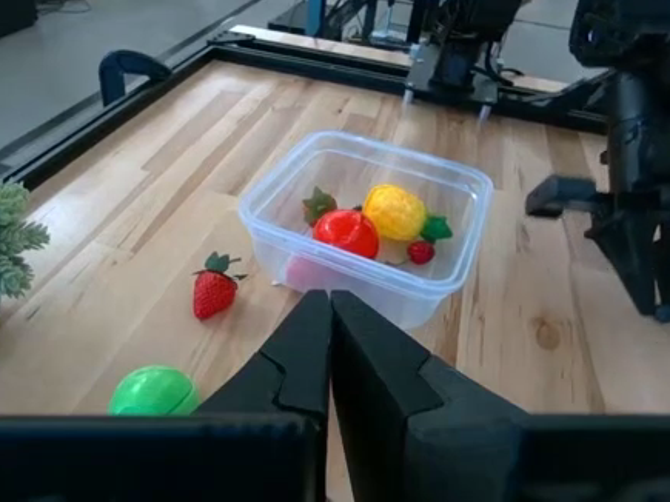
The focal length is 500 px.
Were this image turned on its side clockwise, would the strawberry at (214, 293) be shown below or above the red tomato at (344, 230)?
above
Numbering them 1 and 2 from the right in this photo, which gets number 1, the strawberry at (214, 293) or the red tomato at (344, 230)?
the red tomato
